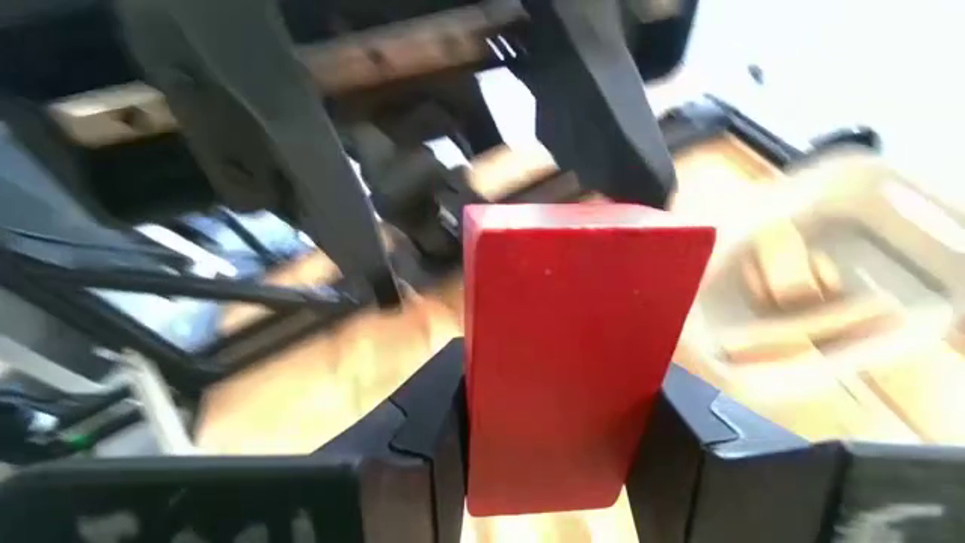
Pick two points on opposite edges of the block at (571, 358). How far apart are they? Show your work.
True size ≈ 3.1 cm
Endpoints: (465, 360), (671, 358)
Size in pixels = √((671 - 465)² + (360 - 358)²) = 206 px
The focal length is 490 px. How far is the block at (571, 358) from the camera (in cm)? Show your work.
Depth = focal length × true size / size in pixels = 490 × 3.1 / 206 = 7.4 cm
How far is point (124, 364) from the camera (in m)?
0.558
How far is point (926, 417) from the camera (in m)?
0.319
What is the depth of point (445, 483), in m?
0.077
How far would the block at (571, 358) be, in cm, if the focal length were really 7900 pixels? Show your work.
Depth = focal length × true size / size in pixels = 7900 × 3.1 / 206 = 118.9 cm
